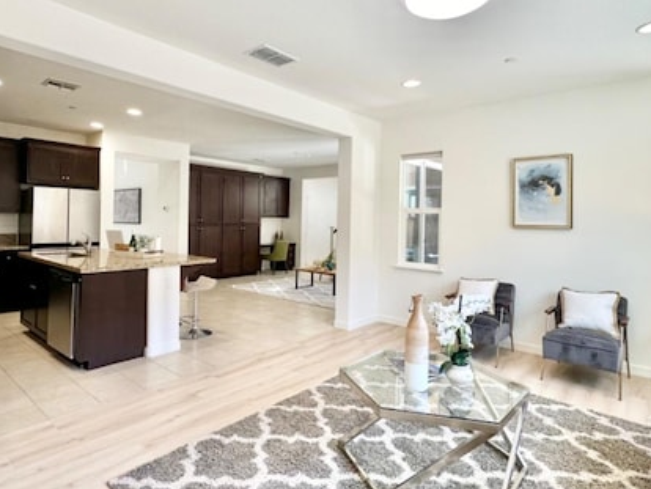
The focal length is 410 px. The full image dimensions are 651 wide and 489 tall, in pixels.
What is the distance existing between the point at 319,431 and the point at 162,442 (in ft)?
3.20

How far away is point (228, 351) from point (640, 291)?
12.8ft

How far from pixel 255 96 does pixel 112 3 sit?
152cm

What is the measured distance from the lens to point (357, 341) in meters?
4.70

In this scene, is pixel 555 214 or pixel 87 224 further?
pixel 87 224

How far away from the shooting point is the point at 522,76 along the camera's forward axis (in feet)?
12.4

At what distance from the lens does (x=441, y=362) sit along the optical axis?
283cm

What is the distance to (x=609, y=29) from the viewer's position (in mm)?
2831

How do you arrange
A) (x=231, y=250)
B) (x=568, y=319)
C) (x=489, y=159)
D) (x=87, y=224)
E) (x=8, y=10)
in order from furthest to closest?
1. (x=231, y=250)
2. (x=87, y=224)
3. (x=489, y=159)
4. (x=568, y=319)
5. (x=8, y=10)

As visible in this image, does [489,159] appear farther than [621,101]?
Yes

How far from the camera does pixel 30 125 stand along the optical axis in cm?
547

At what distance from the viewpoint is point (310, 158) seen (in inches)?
347

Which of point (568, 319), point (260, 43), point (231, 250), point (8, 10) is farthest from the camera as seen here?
point (231, 250)

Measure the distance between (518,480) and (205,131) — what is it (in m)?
5.53

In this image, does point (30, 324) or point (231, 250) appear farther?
point (231, 250)

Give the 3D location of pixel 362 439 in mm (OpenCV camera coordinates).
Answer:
(210, 1200, 2679)

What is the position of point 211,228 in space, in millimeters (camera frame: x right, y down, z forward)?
(-2498, -362, 8657)

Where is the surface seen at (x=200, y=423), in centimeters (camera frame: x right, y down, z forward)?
(-85, 118, 277)

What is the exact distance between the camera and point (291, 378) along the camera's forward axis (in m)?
3.62

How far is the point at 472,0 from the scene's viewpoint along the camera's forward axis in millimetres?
2265

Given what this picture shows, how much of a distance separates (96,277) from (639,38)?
4.65 metres

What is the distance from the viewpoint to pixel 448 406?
2.21m

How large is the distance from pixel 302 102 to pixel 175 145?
11.8 ft
